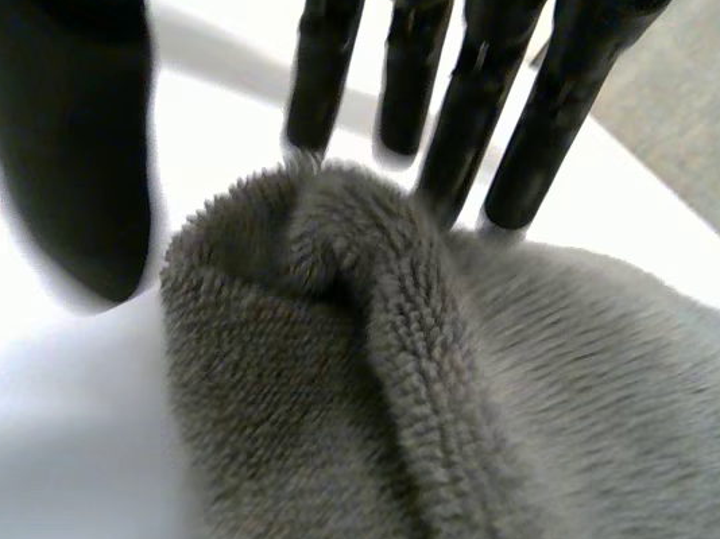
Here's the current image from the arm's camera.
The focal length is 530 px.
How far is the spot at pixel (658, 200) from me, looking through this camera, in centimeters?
The camera is 63.0 centimeters from the spot at pixel (658, 200).
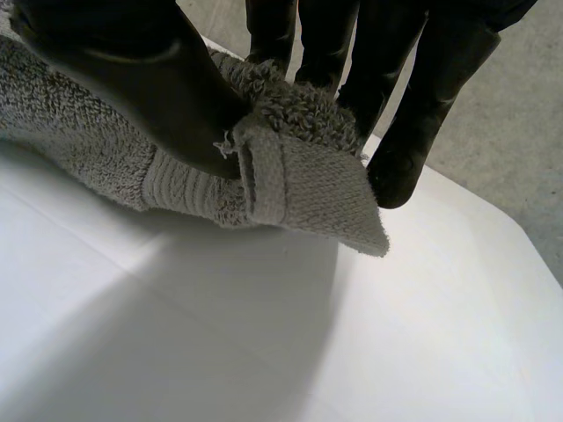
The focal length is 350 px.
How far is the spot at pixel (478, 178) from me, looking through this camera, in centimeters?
The camera is 59.2 centimeters from the spot at pixel (478, 178).
